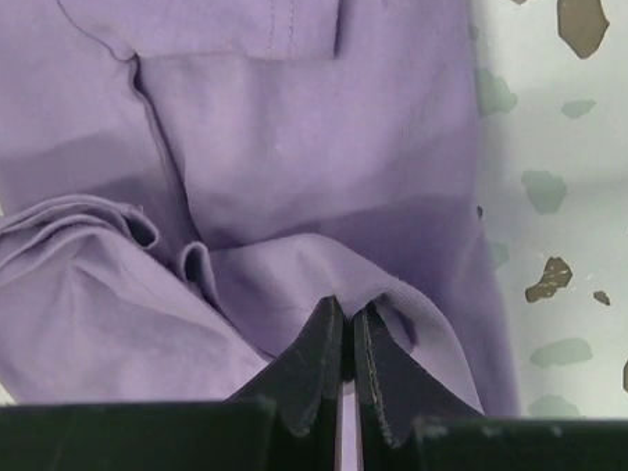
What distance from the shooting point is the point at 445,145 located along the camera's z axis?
0.165m

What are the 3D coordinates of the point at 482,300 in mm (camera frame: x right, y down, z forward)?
(57, 22, 181)

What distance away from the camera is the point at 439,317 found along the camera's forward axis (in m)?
0.152

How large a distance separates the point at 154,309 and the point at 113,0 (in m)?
0.108

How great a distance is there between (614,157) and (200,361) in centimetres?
16.2

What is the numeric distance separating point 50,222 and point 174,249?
0.145ft

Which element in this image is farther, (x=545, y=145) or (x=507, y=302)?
(x=507, y=302)

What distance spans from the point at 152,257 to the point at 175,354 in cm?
4.5

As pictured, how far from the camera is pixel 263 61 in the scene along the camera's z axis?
17.7 centimetres

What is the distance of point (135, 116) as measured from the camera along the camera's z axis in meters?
0.209

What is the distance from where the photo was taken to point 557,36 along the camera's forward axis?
146 mm

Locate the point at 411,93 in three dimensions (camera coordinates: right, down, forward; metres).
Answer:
(0.029, -0.042, 0.162)

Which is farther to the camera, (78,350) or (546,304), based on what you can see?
(78,350)

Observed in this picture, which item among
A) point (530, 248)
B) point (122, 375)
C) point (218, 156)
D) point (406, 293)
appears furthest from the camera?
point (122, 375)

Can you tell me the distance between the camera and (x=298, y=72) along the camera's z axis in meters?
0.175

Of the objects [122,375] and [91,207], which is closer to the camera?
[91,207]

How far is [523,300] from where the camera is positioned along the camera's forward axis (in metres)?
0.182

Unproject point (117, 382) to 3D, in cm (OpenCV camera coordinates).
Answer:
(-8.1, 6.1, 22.9)

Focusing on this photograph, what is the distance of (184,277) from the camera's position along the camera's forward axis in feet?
0.652

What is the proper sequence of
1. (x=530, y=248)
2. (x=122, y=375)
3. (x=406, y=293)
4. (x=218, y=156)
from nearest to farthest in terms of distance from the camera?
(x=406, y=293), (x=530, y=248), (x=218, y=156), (x=122, y=375)

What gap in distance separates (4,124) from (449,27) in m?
0.196

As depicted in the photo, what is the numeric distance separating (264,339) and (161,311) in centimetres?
4.3

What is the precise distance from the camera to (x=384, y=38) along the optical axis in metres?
0.159
